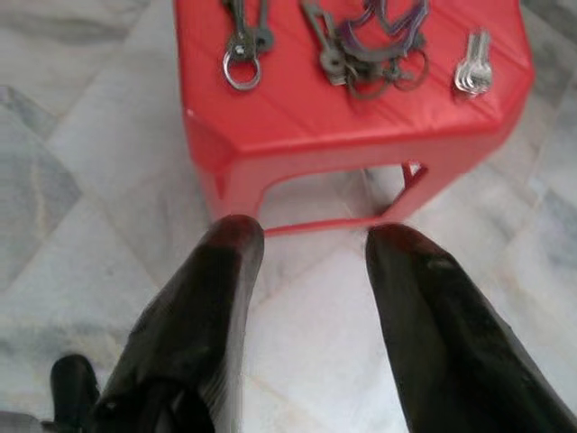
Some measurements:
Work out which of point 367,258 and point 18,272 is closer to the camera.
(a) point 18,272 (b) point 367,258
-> (b) point 367,258
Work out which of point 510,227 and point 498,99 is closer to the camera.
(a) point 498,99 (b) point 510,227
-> (a) point 498,99
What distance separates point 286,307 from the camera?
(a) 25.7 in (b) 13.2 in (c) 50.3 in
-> (a) 25.7 in
